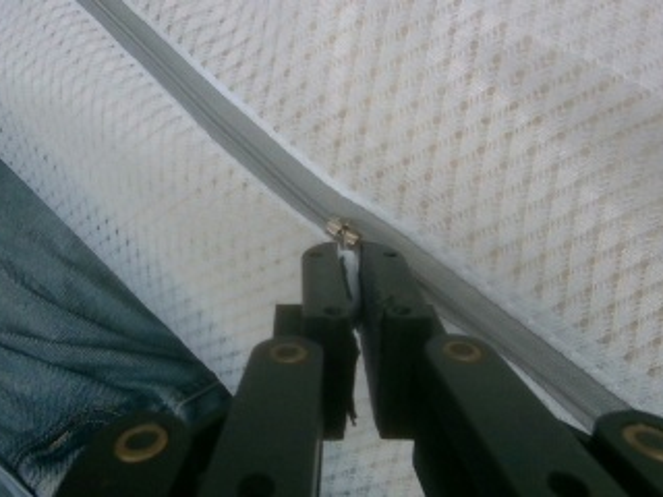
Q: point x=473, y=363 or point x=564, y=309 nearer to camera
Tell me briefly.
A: Point x=473, y=363, by the look of it.
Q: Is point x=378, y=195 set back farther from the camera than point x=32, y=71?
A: No.
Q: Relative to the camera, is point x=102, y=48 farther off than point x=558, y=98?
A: Yes.
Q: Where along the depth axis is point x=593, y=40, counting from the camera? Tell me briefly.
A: 12.9 cm, roughly.
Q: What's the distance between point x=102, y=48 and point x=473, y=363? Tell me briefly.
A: Roughly 18.7 cm in a straight line.
